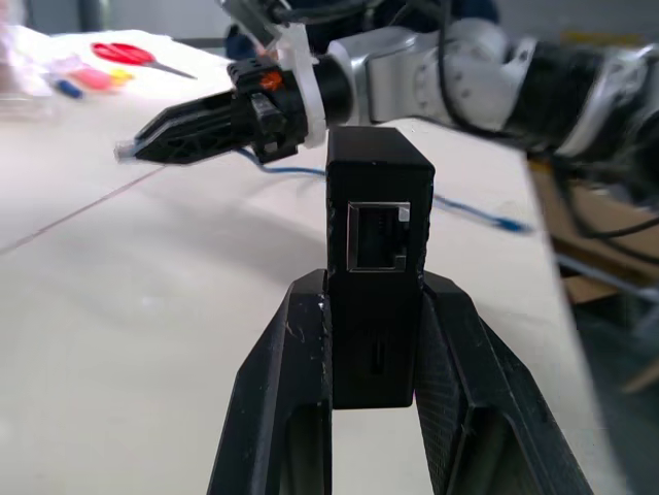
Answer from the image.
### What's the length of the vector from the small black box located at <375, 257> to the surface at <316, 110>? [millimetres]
185 mm.

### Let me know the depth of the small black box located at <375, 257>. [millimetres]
82 mm.

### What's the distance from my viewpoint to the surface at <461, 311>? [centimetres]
7.7 cm.

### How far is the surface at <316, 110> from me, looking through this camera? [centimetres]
24.6 cm.

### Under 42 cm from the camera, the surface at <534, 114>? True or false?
True.

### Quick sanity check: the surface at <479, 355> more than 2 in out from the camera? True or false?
True.

